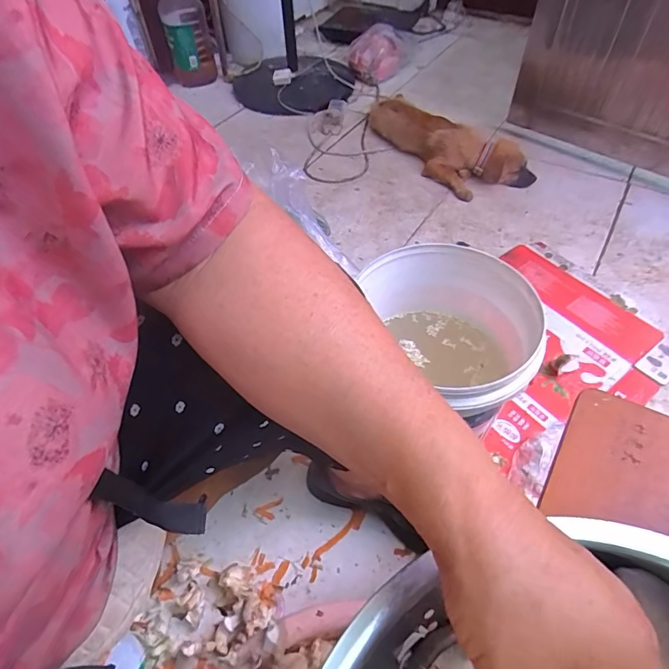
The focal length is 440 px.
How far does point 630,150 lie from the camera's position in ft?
3.92

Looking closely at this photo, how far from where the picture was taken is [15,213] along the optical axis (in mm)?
172

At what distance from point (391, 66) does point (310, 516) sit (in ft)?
6.76

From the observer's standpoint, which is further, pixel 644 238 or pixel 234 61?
pixel 234 61

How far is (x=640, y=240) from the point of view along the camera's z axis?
104.3 centimetres

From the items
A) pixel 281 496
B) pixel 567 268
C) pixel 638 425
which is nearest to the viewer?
pixel 638 425

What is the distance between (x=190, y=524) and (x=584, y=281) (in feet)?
3.13

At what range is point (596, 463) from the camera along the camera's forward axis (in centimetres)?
44.6

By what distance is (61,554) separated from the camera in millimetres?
244

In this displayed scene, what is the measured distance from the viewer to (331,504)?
69.0 cm

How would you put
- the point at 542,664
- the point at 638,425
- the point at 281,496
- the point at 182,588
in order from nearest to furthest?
the point at 542,664
the point at 638,425
the point at 182,588
the point at 281,496

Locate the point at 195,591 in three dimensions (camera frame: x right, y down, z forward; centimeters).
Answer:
(-19.0, 35.1, 60.7)

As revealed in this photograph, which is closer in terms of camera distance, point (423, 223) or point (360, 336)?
point (360, 336)

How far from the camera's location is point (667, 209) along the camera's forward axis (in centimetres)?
110.1

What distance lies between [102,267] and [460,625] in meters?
0.21

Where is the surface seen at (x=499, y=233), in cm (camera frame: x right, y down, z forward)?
(40.7, -24.9, 109.8)

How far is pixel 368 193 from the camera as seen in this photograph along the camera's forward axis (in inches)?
49.01

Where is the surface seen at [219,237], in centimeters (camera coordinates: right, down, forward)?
(-6.0, -5.1, 23.4)

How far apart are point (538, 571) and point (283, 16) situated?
1.85 metres

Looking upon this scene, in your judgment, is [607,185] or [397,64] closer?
[607,185]

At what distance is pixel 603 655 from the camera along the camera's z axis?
0.544 feet

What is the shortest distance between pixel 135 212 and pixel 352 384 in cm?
12.6

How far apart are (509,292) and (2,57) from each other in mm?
617
